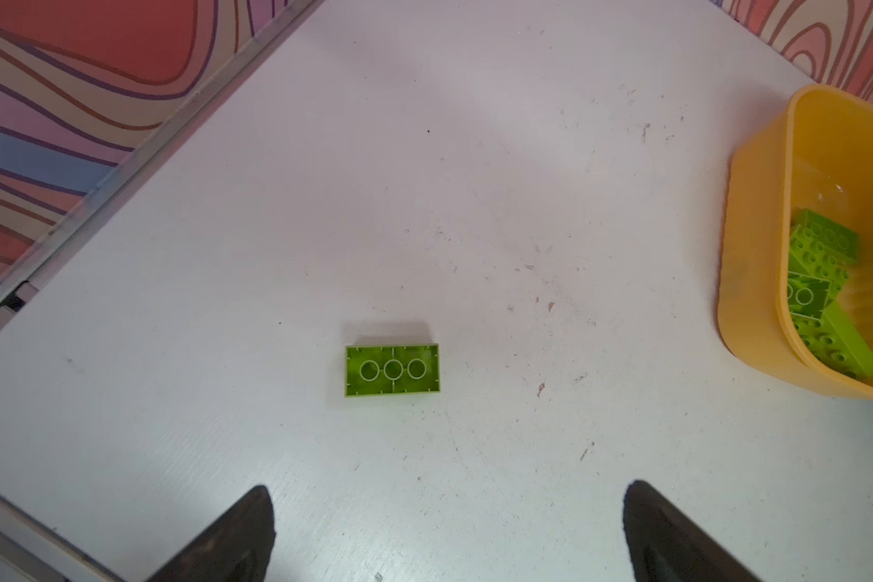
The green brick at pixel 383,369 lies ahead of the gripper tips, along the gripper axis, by 137 mm.
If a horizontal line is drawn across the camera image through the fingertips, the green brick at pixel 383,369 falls above it.
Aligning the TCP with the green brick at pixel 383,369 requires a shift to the left.
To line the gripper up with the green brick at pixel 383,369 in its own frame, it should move 39 mm left and 55 mm down.
